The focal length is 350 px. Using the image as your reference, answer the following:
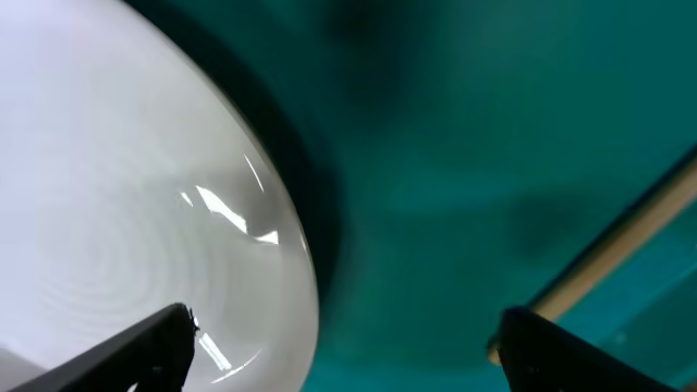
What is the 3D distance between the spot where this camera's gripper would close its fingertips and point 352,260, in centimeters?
2.8

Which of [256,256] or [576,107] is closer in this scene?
[576,107]

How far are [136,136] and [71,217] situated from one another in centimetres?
4.5

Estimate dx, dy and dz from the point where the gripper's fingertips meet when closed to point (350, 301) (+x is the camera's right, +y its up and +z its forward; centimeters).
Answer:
(0.2, -0.4, 3.3)

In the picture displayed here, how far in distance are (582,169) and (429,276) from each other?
2.18 inches

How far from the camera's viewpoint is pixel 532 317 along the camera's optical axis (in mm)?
82

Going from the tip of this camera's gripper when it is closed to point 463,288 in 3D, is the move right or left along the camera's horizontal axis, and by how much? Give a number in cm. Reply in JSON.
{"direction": "right", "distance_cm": 4.0}

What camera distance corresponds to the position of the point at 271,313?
0.130 metres

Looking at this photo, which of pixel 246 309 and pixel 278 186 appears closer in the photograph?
pixel 278 186

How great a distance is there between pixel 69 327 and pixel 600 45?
0.212m

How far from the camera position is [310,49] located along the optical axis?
0.095 m

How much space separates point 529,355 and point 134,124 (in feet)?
0.410

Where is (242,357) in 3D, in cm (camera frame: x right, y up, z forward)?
(-4.1, -6.6, 14.1)

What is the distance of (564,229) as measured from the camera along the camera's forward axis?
0.106m

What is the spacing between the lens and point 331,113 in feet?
0.333

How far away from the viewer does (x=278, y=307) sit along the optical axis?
128 millimetres

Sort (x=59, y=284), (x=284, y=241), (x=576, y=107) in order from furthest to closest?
1. (x=59, y=284)
2. (x=284, y=241)
3. (x=576, y=107)

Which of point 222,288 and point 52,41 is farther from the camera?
point 222,288

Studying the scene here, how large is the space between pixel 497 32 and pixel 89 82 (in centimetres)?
11.6

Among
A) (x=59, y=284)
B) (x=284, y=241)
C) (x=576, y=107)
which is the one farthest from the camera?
(x=59, y=284)

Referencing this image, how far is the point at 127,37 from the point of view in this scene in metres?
0.098

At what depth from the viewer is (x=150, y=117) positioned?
0.349 ft

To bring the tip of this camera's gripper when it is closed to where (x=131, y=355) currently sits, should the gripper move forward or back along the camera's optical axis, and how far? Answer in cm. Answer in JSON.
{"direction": "back", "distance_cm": 2.6}

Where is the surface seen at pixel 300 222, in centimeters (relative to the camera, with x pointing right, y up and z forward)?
(-1.4, -0.9, 11.4)

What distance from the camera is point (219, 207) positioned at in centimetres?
11.6

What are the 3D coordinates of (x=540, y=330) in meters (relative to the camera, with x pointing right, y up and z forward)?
(0.043, -0.030, 0.076)
